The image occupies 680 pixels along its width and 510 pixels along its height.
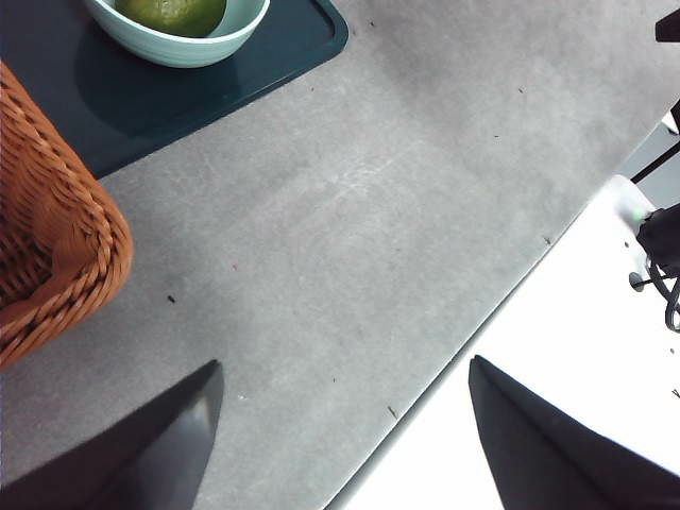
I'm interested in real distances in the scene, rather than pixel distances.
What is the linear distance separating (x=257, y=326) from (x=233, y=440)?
6.7 centimetres

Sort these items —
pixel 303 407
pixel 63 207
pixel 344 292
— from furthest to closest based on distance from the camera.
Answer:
pixel 344 292, pixel 303 407, pixel 63 207

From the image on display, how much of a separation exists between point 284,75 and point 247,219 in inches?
4.82

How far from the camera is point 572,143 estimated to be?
490 millimetres

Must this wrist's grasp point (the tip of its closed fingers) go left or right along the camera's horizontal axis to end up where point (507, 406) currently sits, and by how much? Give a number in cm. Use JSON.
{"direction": "right", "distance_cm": 3.0}

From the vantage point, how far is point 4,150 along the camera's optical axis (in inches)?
9.43

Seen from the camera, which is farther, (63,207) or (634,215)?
(634,215)

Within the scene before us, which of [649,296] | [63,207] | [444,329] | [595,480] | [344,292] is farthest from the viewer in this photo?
[649,296]

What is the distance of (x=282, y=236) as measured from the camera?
327 millimetres

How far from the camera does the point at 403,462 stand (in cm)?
31.0

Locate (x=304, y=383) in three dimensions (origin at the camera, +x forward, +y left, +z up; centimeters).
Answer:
(30.1, 2.7, -8.0)

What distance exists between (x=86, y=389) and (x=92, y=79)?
189mm

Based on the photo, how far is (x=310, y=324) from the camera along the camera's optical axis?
0.32 m

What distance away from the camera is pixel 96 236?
22.2 cm

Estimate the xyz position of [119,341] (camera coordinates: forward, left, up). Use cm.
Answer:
(26.8, 12.6, -4.7)

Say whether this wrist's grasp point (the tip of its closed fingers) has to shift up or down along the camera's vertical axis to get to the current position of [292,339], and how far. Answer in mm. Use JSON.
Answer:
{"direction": "down", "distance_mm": 24}

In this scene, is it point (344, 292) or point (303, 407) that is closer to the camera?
point (303, 407)

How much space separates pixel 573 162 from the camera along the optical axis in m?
0.48

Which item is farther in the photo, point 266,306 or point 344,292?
point 344,292

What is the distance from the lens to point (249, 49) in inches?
14.27

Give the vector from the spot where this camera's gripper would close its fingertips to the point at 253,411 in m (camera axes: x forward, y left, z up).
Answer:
(0.161, 0.057, -0.062)

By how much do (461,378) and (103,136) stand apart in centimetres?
28.6

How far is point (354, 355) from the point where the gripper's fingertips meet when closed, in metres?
0.20

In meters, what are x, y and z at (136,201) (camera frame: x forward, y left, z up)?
(0.296, 0.129, 0.033)

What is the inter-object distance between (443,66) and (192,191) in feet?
0.88

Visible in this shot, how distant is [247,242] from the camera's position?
31.6 centimetres

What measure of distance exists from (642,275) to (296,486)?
1.254 ft
